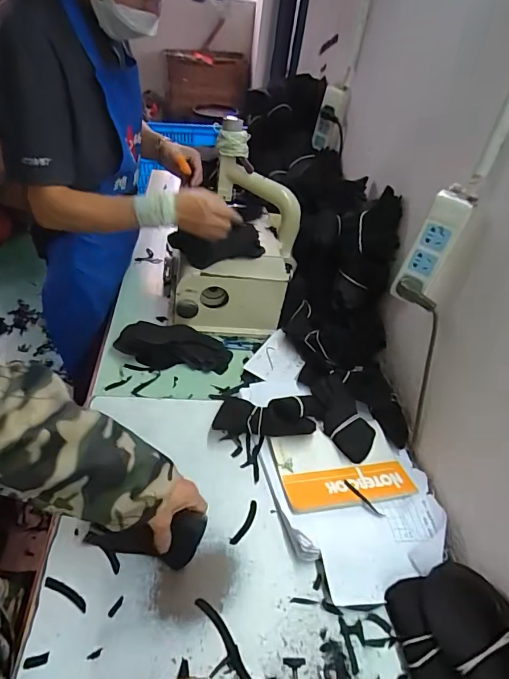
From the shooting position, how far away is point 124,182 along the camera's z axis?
857mm

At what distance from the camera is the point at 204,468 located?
64.4 cm

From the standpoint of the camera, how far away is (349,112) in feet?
3.687

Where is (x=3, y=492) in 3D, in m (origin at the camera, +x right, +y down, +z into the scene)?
(-0.274, 0.166, 0.433)

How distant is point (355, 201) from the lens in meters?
0.950

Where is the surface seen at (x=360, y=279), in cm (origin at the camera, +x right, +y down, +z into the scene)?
(19.9, -11.7, 80.2)

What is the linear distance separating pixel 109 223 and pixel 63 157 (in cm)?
18.8

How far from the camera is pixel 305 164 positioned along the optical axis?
3.697 feet

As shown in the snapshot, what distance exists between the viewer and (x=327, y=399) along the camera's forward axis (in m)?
0.764

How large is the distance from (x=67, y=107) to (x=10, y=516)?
3.822 ft

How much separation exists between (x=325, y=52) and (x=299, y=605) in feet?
4.769

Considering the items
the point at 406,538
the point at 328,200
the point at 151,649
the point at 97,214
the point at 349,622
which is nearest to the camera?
the point at 151,649

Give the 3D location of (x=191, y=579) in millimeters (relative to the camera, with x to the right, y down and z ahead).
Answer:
(-82, 303, 523)

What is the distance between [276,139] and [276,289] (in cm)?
67.1

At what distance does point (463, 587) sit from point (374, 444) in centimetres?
22.2

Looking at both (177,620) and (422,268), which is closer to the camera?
(177,620)

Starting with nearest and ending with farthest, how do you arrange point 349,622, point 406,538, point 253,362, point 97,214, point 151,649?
point 151,649, point 349,622, point 406,538, point 97,214, point 253,362

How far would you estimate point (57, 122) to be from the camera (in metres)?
0.731

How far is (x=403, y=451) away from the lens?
0.719m

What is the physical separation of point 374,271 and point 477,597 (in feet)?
1.685

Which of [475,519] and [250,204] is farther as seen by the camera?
[250,204]

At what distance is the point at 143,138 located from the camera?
3.049 feet
